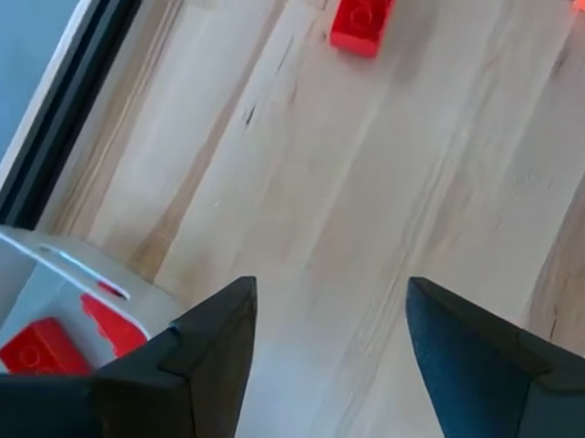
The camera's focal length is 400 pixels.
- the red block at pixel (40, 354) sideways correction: 17.5 centimetres left
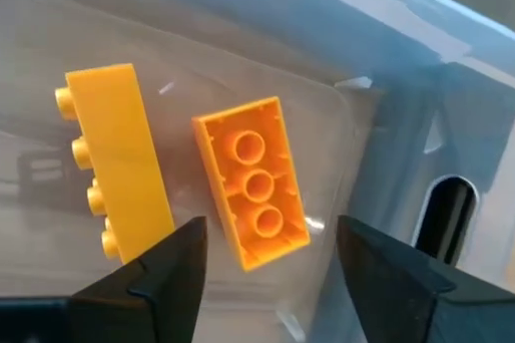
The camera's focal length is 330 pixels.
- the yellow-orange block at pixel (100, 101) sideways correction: 5.4 centimetres left
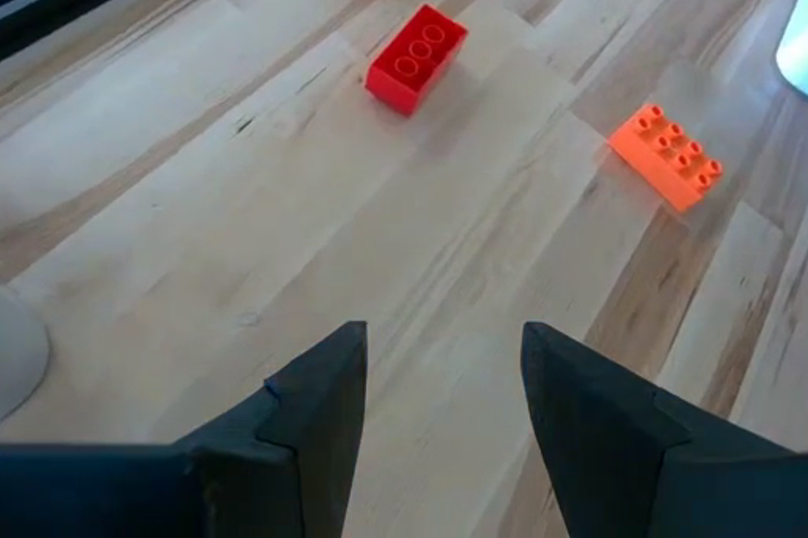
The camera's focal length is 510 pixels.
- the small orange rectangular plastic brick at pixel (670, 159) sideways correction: 14.9 centimetres right
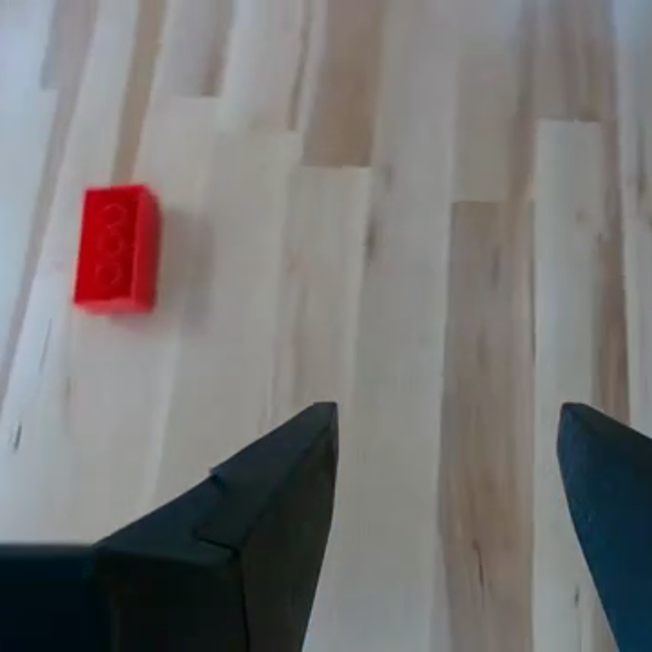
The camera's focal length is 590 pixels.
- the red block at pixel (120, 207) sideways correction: 15.7 centimetres left
